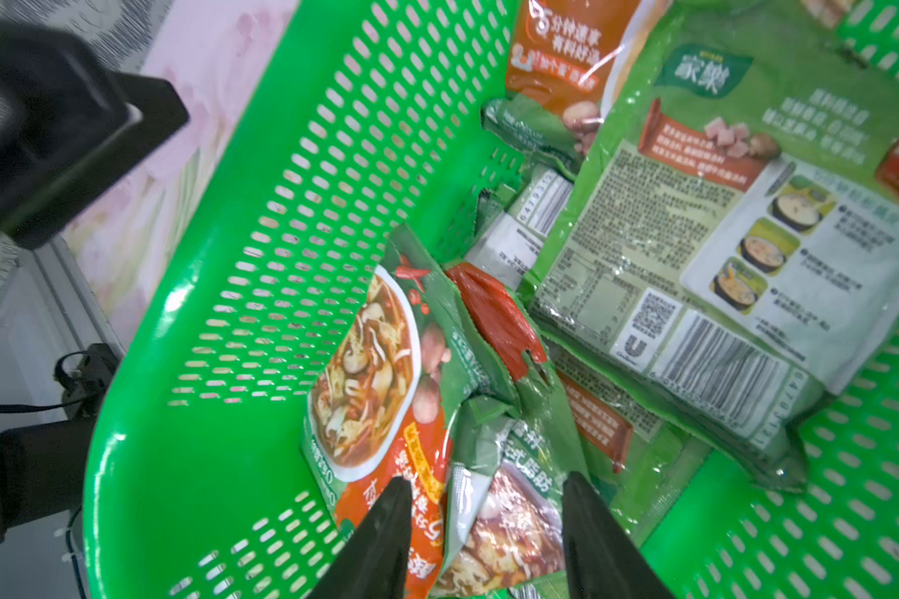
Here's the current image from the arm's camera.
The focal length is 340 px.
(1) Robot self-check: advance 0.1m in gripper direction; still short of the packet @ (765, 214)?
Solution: no
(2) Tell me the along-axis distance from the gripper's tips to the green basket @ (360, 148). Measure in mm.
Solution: about 111mm
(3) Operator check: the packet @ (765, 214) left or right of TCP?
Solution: right
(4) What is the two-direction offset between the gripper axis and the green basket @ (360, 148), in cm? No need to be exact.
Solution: left: 6cm; up: 7cm
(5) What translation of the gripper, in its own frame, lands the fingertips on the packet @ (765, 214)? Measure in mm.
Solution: right: 106mm; up: 57mm; forward: 66mm
